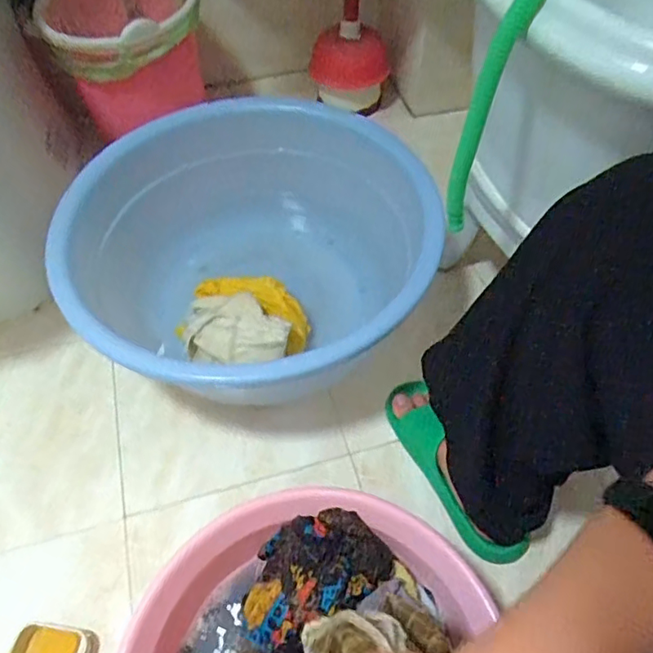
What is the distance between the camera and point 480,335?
60.7 cm

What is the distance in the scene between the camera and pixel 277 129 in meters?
0.870

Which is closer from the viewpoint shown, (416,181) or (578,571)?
(578,571)

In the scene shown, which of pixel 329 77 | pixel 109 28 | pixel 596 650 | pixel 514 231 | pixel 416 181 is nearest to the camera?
pixel 596 650

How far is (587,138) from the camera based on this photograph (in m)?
0.497

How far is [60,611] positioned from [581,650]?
1.938ft

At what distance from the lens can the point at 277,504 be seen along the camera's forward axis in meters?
0.579

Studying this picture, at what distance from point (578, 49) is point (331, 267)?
0.570 meters

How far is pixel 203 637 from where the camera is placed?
58.8cm

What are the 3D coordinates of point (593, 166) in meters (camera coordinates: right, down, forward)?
(0.254, -0.152, 0.530)

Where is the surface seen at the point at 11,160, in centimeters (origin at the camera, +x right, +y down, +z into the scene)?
(-53.5, -28.3, 94.7)

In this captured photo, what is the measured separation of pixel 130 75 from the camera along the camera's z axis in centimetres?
88.1

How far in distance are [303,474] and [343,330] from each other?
290 millimetres

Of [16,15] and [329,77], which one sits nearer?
[16,15]

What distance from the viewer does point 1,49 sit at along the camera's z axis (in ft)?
3.018

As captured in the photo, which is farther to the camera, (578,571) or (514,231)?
(514,231)

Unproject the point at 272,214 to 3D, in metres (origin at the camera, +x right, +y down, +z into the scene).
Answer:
(-0.092, -0.190, 0.943)

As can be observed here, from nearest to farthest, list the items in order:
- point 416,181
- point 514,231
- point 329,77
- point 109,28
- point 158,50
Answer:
point 514,231 → point 416,181 → point 158,50 → point 109,28 → point 329,77

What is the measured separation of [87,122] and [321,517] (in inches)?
33.76

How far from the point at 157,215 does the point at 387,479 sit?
548 millimetres

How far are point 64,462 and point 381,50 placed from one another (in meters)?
0.879

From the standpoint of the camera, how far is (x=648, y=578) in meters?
0.301

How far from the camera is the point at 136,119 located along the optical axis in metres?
0.941
